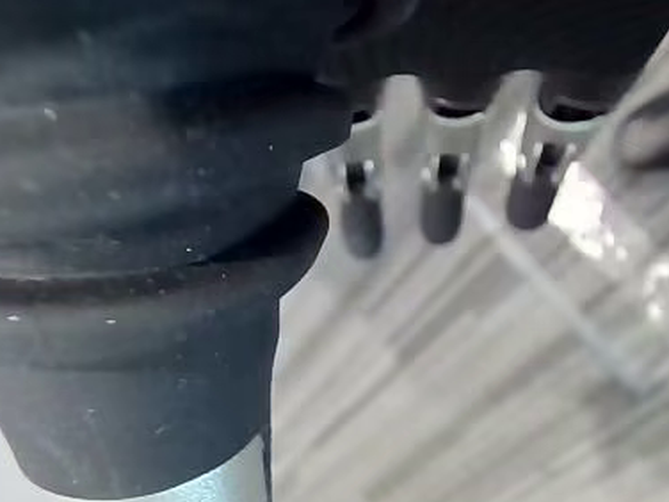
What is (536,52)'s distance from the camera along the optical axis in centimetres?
8.4

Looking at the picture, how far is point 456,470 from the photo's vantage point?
695 mm

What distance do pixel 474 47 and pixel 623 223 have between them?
1.714 feet

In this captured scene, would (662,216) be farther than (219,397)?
Yes

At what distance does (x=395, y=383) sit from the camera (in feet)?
2.406

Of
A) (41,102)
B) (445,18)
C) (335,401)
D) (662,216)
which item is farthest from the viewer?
(335,401)

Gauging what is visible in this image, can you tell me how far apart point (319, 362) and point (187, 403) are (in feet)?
2.545

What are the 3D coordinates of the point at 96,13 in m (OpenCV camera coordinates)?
(-0.013, -0.014, 0.034)

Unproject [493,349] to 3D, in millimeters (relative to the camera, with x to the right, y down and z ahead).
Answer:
(197, 122, 635)

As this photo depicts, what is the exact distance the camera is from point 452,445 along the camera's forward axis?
0.694m

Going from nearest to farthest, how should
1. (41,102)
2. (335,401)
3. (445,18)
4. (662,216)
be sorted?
(41,102)
(445,18)
(662,216)
(335,401)

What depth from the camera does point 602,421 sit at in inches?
22.35

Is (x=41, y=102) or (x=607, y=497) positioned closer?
(x=41, y=102)

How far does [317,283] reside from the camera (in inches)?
30.95

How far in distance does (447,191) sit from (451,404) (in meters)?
0.583

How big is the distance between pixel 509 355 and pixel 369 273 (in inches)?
8.56

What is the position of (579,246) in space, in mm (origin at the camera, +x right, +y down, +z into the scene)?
(266, -5, 557)

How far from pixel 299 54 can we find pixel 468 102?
7.1 centimetres

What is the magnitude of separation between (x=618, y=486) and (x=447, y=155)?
23.48 inches

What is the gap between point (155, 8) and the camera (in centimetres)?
3.7

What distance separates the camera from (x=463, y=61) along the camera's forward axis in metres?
0.088

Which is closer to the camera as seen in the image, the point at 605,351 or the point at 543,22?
the point at 543,22

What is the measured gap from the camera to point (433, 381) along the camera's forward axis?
69.6cm
